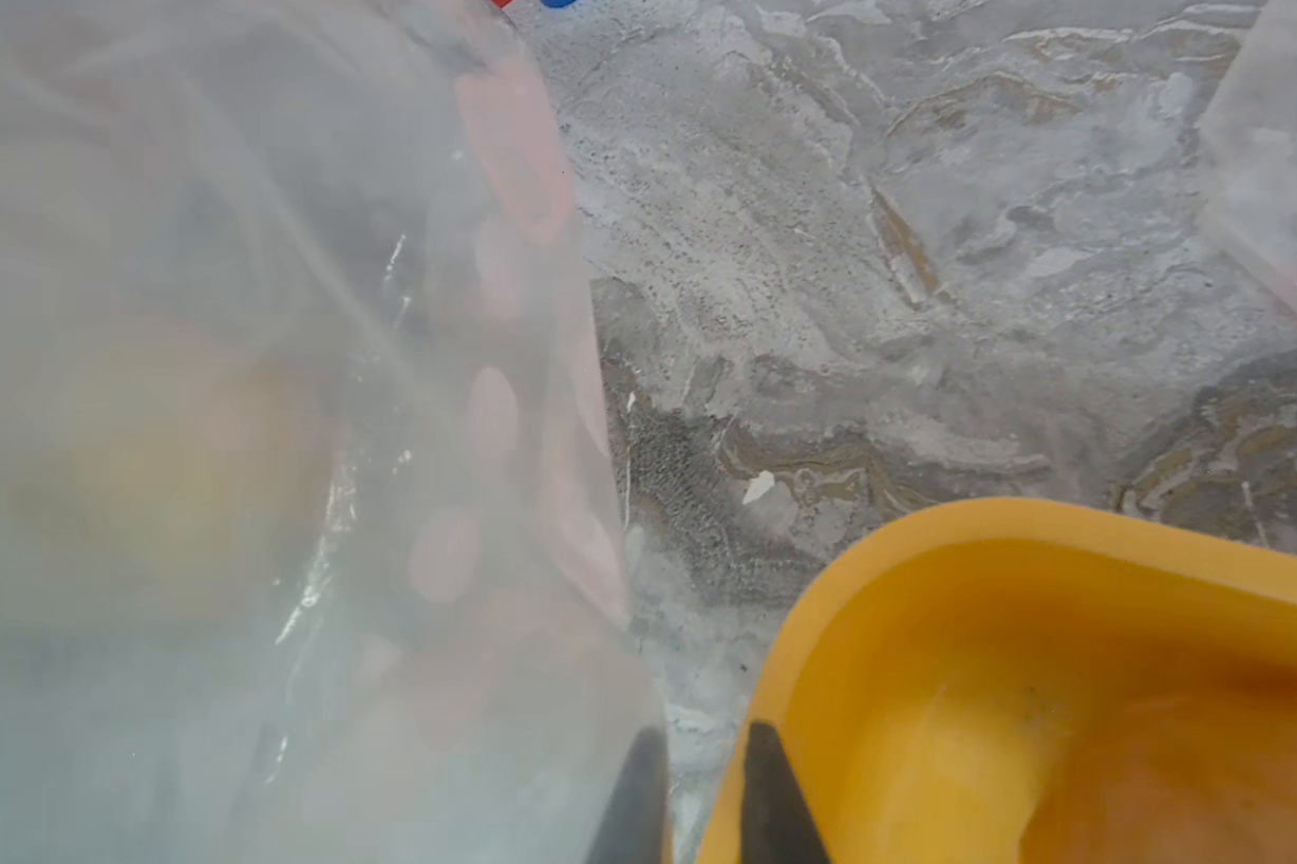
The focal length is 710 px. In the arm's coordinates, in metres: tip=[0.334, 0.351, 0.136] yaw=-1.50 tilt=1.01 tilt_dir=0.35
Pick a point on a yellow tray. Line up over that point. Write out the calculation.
Yellow tray: pixel (1275, 585)
Spot straight below the gripper: (877, 769)
Error right in the picture ≈ 0.081 m
Error up in the picture ≈ 0.026 m
Picture right, in the arm's axes = (cos(yaw), sin(yaw)) = (cos(-1.50), sin(-1.50)) = (0.071, -0.997)
Picture up, in the arm's axes = (-sin(yaw), cos(yaw)) = (0.997, 0.071)
Move = error right * picture right + error up * picture up = 0.081 * (0.071, -0.997) + 0.026 * (0.997, 0.071) = (0.032, -0.079) m
Goal = tip + move = (0.334, 0.351) + (0.032, -0.079) = (0.366, 0.272) m
Distance to move = sqrt(0.032^2 + (-0.079)^2) = 0.085 m
Already lined up (within 0.02 m)? 0.085 >= 0.02, so no
